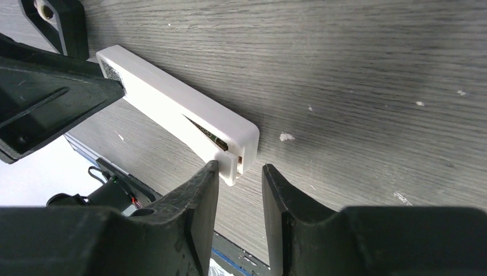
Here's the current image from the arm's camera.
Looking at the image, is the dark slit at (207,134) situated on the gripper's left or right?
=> Left
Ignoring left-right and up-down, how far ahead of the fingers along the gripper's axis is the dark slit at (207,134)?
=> ~1.8 cm
